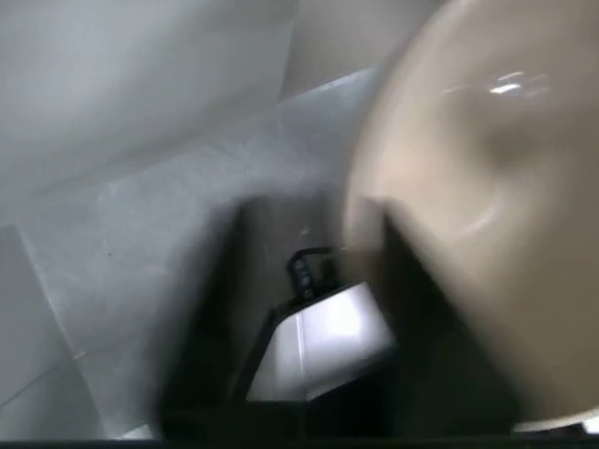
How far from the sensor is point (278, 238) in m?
0.66

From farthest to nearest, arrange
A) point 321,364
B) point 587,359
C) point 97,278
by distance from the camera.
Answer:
point 97,278
point 321,364
point 587,359

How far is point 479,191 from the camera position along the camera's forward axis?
0.17m

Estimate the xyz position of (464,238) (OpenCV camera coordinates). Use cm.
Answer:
(6.8, 0.6, 17.0)

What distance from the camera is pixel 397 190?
15.8cm

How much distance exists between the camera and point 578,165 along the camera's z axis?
16.1 centimetres

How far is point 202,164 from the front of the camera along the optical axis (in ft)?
2.07

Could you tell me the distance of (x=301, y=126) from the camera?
0.65 metres

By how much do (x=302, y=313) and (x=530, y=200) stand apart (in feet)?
0.95

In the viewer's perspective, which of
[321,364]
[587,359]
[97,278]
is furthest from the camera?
[97,278]

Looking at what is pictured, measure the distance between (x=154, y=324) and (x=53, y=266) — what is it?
17.8 cm

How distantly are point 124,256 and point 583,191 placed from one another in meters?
0.60

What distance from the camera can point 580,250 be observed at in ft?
0.54

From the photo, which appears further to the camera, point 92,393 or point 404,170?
point 92,393

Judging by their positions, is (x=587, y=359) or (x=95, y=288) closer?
(x=587, y=359)

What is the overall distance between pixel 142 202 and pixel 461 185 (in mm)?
547

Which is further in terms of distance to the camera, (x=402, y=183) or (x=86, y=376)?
(x=86, y=376)

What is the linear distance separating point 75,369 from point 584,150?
0.69m

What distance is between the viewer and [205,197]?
63.4 cm

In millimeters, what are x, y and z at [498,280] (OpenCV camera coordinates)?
(82, 23, 170)

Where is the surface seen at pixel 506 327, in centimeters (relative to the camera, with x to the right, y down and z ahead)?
(8.2, 4.1, 16.5)

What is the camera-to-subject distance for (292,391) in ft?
1.41

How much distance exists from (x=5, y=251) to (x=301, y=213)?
437 millimetres
